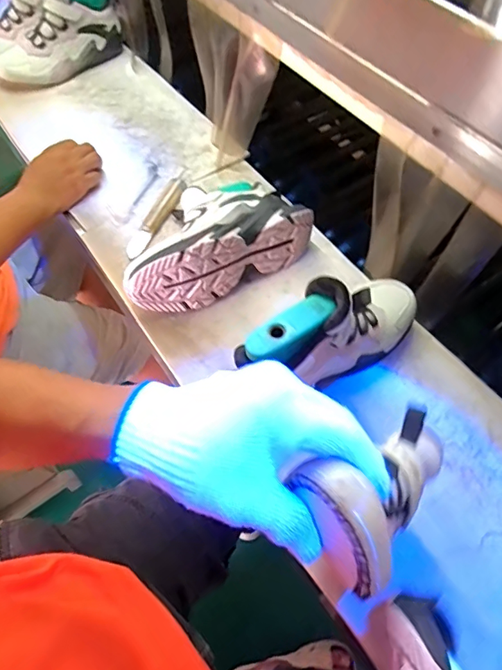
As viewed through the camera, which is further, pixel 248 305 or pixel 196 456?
pixel 248 305

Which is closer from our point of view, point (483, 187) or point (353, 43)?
point (483, 187)

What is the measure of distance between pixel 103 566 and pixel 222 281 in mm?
363

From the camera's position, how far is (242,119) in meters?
0.710

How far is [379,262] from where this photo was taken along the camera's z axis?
63.8cm

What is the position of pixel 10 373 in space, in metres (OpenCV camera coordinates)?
(-0.168, 0.027, 0.332)

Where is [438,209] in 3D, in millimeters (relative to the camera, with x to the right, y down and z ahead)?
(204, -136, 514)

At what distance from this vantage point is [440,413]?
54.7 centimetres

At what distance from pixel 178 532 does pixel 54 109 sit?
2.562 ft

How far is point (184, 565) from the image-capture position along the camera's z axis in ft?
1.938

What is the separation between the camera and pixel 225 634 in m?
1.028

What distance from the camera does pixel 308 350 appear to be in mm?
457

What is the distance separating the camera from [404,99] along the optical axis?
595 mm

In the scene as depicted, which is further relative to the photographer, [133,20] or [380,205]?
[133,20]

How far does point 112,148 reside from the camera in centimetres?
81.4

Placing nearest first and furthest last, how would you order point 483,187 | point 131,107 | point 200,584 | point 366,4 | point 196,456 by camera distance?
point 196,456, point 483,187, point 366,4, point 200,584, point 131,107

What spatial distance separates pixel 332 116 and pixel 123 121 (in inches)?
14.99

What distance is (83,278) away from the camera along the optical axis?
115.1cm

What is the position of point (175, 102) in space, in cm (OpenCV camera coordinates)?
(-13.9, -42.8, 87.4)

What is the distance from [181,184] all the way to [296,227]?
228mm

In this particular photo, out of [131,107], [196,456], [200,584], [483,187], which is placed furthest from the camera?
[131,107]

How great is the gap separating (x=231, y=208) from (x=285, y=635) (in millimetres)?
911

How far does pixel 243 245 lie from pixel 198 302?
9.4 cm
